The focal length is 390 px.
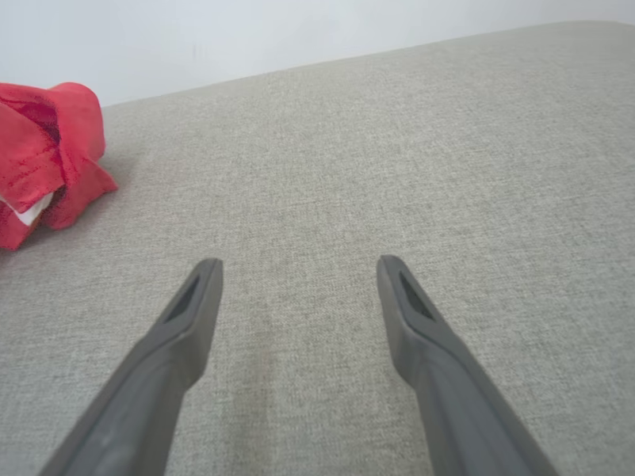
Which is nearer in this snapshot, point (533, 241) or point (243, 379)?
point (243, 379)

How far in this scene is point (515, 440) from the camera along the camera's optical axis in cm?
6.0

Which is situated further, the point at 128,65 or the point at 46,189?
the point at 128,65

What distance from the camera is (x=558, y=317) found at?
0.455 feet

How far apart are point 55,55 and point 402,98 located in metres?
0.518

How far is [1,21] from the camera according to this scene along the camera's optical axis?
507 millimetres

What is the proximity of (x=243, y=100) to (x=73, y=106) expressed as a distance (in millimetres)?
142

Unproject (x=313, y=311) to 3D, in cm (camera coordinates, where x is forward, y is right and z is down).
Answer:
(15.6, -0.1, 3.0)

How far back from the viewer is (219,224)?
201 millimetres

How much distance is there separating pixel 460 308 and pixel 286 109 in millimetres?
202

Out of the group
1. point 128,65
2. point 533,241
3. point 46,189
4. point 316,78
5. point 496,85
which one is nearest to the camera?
point 533,241

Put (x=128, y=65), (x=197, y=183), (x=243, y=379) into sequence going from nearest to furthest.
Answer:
1. (x=243, y=379)
2. (x=197, y=183)
3. (x=128, y=65)

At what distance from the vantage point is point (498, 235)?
16.9cm

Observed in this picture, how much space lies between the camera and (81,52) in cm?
53.6

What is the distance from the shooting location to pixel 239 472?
0.119 m

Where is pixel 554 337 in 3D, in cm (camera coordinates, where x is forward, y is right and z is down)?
(13.4, 8.4, 3.5)

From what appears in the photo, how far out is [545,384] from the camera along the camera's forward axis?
0.124 meters

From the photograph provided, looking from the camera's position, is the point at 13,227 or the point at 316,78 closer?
the point at 13,227

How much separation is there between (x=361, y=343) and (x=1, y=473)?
0.451 feet

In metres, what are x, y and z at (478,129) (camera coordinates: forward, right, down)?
(0.229, 0.094, -0.063)

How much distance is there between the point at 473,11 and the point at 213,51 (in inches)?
13.82

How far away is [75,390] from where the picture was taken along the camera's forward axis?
0.480 ft

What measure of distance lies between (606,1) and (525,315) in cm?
59.6
